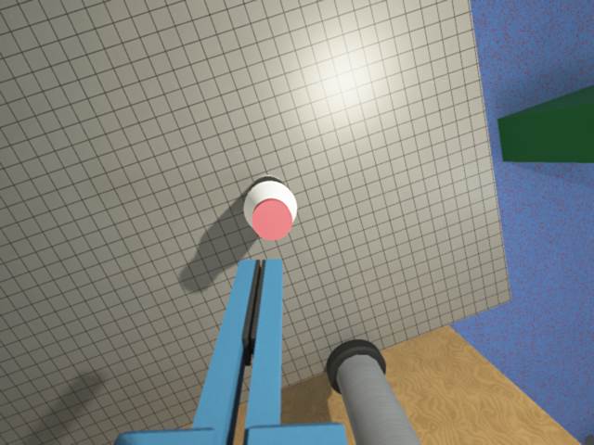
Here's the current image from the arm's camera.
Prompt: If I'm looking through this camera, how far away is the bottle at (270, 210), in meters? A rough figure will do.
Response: 0.20

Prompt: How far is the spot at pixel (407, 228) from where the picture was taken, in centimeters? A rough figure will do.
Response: 39

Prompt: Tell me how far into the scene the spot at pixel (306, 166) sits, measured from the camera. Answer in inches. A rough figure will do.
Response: 14

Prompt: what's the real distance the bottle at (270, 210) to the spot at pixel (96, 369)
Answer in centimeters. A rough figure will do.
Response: 38

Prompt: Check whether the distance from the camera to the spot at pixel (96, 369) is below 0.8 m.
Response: Yes.

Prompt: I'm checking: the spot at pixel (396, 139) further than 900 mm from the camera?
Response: No.

